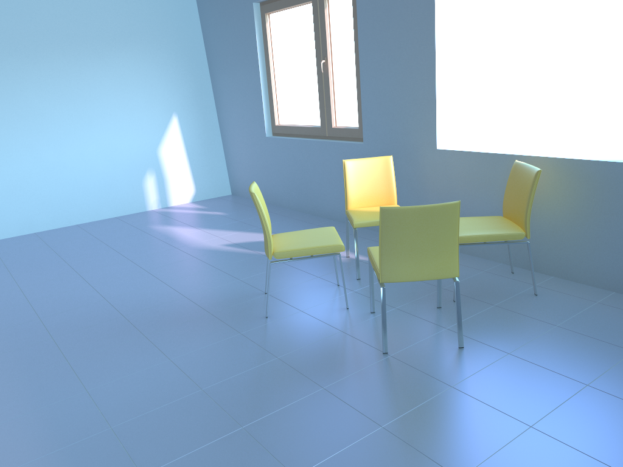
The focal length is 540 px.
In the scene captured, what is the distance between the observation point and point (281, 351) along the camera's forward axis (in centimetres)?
259

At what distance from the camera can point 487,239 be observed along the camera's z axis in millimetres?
2887

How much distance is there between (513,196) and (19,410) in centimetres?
269

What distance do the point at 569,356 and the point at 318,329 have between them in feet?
3.84

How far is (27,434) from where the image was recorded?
6.91ft

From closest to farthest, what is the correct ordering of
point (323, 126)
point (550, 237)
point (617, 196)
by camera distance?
point (617, 196)
point (550, 237)
point (323, 126)

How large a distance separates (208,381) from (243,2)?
13.4ft

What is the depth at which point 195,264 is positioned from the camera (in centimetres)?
396

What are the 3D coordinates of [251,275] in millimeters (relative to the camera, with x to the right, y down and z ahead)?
(-405, 285, 3642)

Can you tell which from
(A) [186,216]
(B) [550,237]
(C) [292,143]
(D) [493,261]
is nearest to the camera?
(B) [550,237]

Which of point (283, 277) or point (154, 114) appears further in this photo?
point (154, 114)

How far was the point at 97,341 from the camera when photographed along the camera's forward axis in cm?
285

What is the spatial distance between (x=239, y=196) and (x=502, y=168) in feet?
11.6

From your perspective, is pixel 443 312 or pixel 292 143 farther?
pixel 292 143

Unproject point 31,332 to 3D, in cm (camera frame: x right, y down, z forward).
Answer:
(-157, 56, 303)

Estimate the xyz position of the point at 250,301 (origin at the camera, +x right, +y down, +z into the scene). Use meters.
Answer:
(-0.36, 0.41, 3.21)

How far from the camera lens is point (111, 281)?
12.3 ft

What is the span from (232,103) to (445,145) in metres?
2.88

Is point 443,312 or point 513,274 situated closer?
point 443,312

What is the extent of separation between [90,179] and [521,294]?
170 inches

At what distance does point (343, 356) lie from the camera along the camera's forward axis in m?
2.50

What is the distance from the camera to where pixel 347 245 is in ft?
12.5

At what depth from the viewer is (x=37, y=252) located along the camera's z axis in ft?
15.2
